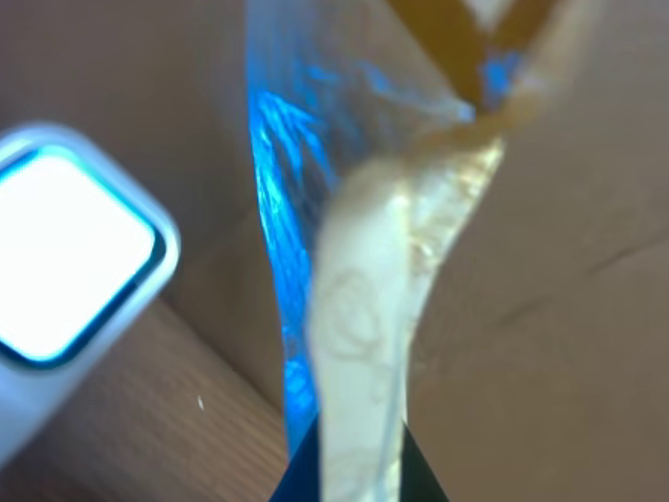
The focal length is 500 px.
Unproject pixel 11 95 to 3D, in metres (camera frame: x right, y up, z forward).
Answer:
(-0.203, 0.099, 0.327)

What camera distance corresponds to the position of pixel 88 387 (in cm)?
27.1

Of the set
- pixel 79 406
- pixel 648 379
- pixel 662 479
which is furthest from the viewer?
pixel 662 479

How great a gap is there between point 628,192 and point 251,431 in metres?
0.269

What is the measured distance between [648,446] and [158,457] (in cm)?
30.7

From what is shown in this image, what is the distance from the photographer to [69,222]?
22.0cm

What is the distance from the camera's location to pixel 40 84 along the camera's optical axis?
0.318 meters

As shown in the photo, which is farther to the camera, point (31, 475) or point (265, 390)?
point (265, 390)

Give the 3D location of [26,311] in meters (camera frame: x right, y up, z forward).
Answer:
(-0.119, -0.023, 0.200)

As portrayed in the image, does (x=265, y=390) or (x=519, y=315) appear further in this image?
(x=265, y=390)

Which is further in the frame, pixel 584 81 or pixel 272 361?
pixel 272 361

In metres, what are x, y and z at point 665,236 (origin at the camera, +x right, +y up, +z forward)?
(0.176, 0.008, 0.247)

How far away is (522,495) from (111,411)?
29.1cm

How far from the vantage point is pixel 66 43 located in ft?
0.984

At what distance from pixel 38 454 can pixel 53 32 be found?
231 millimetres

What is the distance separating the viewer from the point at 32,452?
0.778ft

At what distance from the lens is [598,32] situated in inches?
8.51

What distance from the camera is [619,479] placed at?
32.8cm

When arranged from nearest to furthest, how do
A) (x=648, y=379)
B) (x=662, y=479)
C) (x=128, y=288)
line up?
(x=128, y=288), (x=648, y=379), (x=662, y=479)

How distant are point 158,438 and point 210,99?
0.194 meters

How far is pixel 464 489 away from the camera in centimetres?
37.2

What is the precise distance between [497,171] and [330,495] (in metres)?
0.227

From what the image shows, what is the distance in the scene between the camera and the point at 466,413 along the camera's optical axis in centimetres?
33.7
